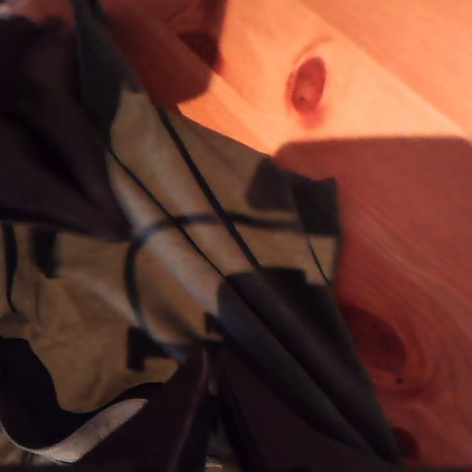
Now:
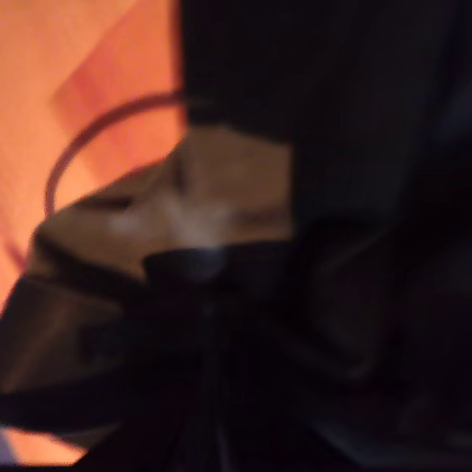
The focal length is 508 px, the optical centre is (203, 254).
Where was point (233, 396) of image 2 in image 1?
on the gripper
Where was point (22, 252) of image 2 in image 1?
out of view
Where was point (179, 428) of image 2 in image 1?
on the gripper
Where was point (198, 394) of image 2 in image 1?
on the gripper
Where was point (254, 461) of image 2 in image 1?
on the gripper
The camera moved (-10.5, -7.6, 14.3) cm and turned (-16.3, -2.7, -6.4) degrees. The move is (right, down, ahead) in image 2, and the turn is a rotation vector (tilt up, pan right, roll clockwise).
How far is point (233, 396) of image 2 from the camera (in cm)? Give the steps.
Match in image 1: it moves with the camera, so can't triangulate
Depth by eye ≈ 10.2 cm
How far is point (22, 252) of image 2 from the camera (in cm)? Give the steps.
Match in image 1: out of view, so can't triangulate
Depth by eye ≈ 16.8 cm
